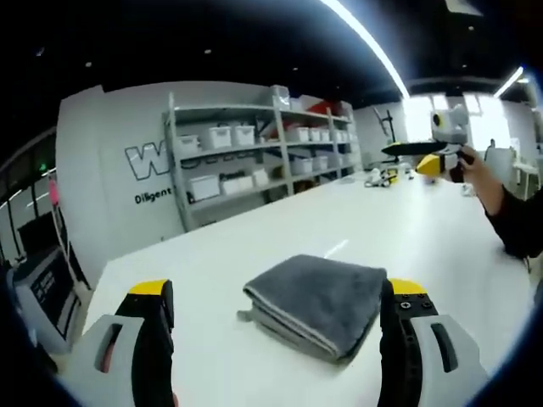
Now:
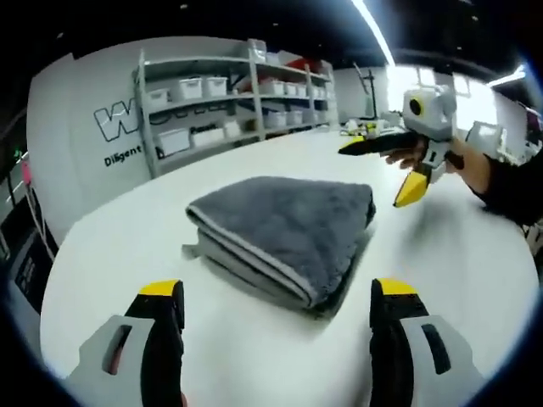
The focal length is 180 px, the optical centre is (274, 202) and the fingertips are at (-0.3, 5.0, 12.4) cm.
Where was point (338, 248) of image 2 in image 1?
[356, 323]
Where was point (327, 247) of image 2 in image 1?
[348, 322]
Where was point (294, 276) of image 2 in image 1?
[327, 342]
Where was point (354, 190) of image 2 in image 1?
[372, 274]
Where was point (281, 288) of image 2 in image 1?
[317, 348]
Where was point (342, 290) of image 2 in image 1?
[356, 347]
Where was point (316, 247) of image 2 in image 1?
[342, 322]
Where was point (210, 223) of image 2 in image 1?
[264, 300]
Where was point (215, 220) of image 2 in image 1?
[267, 298]
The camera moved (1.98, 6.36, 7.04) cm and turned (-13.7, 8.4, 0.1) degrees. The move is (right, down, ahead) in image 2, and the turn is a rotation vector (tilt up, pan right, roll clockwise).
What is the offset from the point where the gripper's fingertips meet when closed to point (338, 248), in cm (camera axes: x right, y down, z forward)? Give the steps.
Same point in image 1: (356, 323)
Lens distortion: too large to triangulate
Estimated depth ≈ 14.3 cm
Right of the camera ≈ 5.4 cm
Down from the camera ≈ 3.9 cm
Offset = (right, down, depth) - fingertips = (5.4, 3.9, 14.3) - (-0.3, 5.0, 12.4) = (5.7, -1.1, 1.9) cm
Would the fingertips close on that exact spot? no
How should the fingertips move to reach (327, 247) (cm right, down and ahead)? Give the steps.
Same point in image 1: (348, 322)
Lens distortion: too large to triangulate
Estimated depth ≈ 14.4 cm
Right of the camera ≈ 4.4 cm
Down from the camera ≈ 3.8 cm
Offset = (right, down, depth) - fingertips = (4.4, 3.8, 14.4) - (-0.3, 5.0, 12.4) = (4.7, -1.2, 2.0) cm
Would the fingertips close on that exact spot? no
